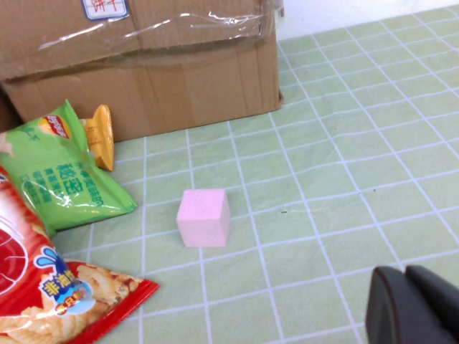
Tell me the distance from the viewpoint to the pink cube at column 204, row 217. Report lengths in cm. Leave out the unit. 35.2
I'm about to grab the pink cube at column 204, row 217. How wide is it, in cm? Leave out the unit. 4.7
